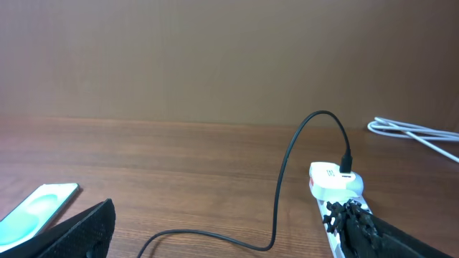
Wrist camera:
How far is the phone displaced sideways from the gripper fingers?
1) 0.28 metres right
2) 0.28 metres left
2
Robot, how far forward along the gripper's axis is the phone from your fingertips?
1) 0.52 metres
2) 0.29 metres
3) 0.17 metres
3
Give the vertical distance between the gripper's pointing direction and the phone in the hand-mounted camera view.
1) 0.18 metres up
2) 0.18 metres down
2
